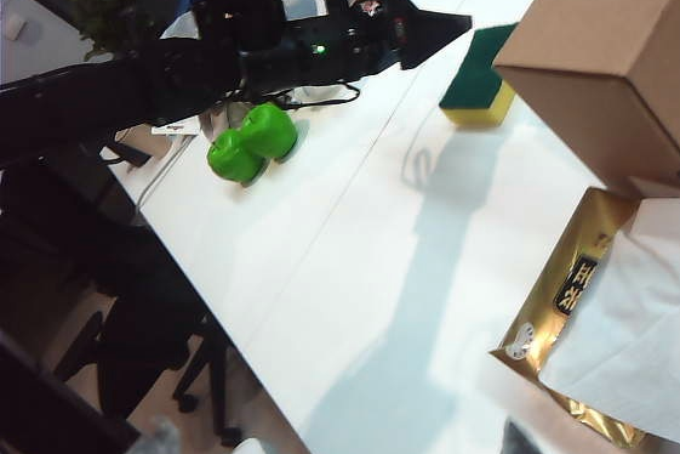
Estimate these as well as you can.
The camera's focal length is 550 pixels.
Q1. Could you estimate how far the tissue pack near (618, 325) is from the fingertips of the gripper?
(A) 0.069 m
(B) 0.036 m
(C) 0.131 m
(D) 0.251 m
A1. D

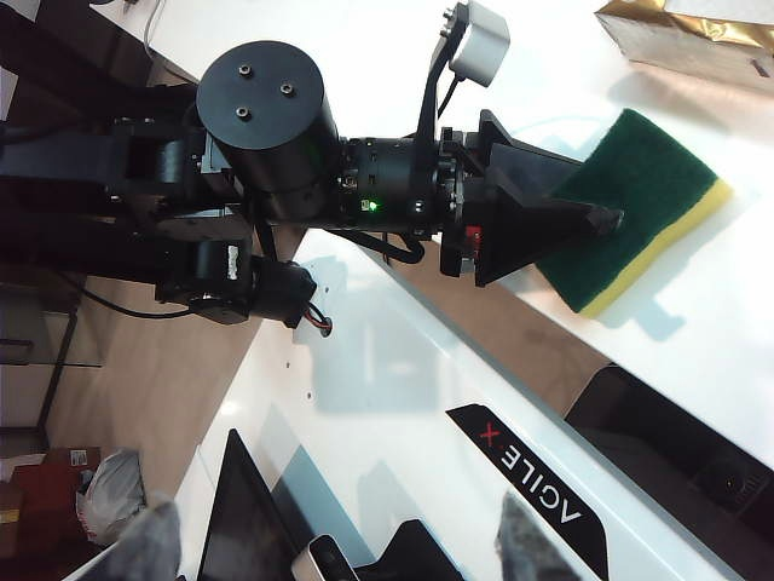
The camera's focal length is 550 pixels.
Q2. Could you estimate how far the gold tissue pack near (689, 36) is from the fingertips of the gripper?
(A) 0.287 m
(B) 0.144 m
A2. A

